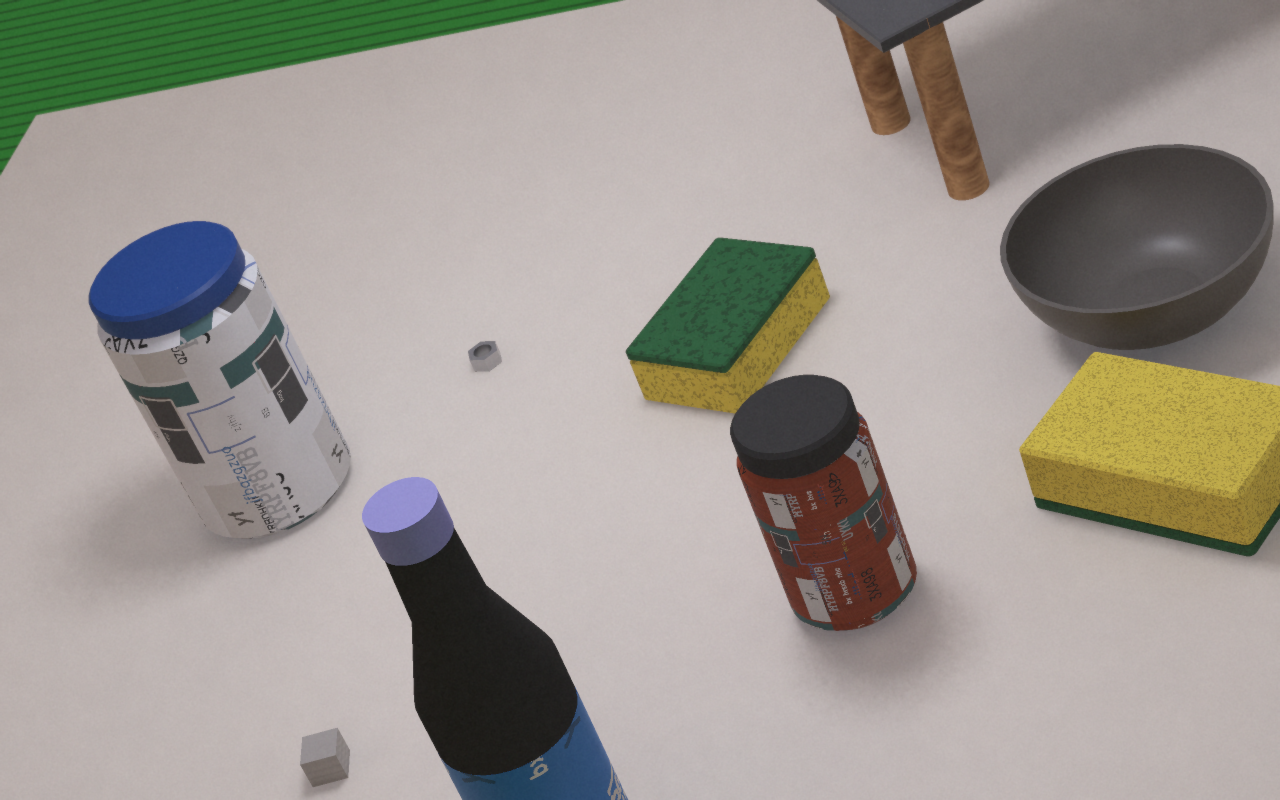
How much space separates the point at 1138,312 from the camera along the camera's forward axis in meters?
1.221

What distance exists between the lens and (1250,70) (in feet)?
4.689

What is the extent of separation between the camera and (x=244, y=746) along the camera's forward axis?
1261 mm

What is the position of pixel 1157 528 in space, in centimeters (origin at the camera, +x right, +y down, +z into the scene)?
(23.0, 5.7, 117.0)

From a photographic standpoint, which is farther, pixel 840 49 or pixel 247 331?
pixel 840 49

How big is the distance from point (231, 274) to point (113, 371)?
276mm

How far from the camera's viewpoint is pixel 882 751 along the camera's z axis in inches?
44.34

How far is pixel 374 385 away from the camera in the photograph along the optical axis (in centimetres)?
146.3

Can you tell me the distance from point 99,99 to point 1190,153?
2.598 m

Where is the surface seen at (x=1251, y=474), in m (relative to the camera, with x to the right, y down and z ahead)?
(0.262, 0.032, 1.132)

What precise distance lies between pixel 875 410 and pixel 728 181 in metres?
0.250

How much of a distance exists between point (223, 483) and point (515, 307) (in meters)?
0.211

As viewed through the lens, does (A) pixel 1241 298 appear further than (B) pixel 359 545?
No

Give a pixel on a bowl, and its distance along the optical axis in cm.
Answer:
[1140,244], 132.6 cm

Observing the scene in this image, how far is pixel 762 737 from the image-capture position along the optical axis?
1155 millimetres

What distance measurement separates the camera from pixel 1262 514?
1143 mm

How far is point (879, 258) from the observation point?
140.4 centimetres

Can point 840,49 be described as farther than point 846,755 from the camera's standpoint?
Yes

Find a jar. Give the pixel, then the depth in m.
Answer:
(219,379), 1.319 m
